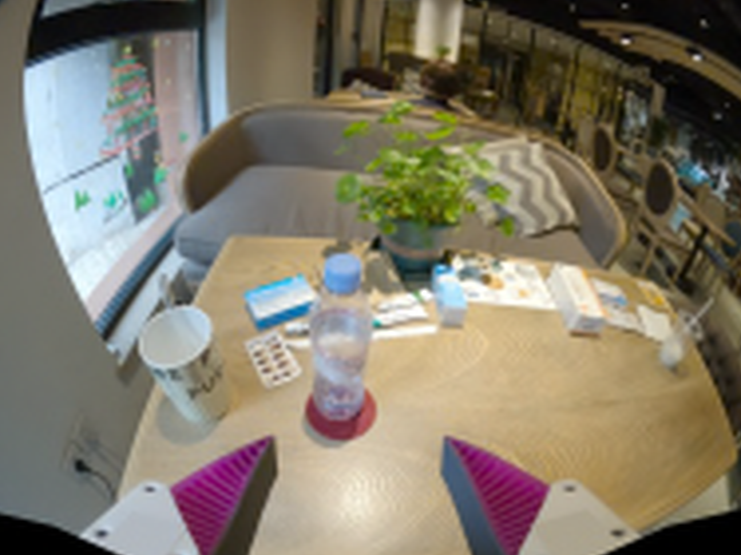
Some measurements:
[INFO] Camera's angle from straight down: 52°
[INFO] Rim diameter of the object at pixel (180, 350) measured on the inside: 0.08 m
